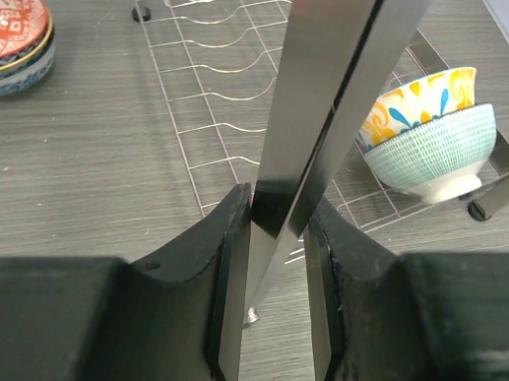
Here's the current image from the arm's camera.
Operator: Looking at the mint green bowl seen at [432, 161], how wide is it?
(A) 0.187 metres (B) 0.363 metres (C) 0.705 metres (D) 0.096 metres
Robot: D
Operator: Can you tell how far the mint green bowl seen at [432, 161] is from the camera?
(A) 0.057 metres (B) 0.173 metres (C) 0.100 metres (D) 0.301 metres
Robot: D
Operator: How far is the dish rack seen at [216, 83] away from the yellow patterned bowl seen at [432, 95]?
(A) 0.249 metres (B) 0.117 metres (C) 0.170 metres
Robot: A
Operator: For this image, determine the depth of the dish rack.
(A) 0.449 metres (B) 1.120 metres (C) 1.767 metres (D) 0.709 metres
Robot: A
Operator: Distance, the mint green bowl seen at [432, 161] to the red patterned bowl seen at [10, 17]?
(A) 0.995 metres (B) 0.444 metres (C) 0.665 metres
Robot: B
